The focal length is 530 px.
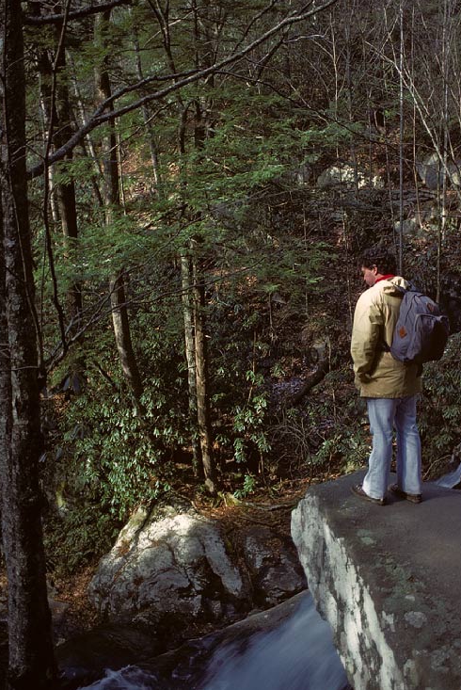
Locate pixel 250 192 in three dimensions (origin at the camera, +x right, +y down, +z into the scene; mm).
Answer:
(297, -2226, 7711)

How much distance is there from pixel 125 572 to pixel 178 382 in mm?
2896

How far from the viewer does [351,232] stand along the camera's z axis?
534 inches

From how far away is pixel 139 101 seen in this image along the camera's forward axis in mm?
3546

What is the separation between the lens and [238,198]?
6073 mm

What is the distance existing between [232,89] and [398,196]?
8833 mm

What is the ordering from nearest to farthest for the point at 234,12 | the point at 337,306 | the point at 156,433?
the point at 234,12 → the point at 156,433 → the point at 337,306

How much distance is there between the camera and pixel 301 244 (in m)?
7.19

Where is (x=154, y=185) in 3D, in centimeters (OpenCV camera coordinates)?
(-87, -184, 614)

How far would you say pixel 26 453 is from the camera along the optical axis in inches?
150

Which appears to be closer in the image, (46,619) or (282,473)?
(46,619)

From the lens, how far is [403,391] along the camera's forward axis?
13.6ft

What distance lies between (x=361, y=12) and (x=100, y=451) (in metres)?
13.9

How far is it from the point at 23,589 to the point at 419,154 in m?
14.7

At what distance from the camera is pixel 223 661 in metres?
5.56

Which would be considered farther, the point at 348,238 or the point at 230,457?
the point at 348,238

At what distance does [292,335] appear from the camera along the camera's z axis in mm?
12135

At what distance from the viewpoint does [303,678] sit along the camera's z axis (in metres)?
4.69

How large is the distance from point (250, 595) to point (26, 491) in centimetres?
422

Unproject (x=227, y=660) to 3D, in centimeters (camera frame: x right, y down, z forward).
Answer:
(-3, 320, 553)

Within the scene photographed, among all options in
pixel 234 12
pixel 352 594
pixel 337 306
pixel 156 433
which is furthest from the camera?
pixel 337 306

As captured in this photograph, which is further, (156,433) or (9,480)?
(156,433)

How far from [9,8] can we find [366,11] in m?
14.0
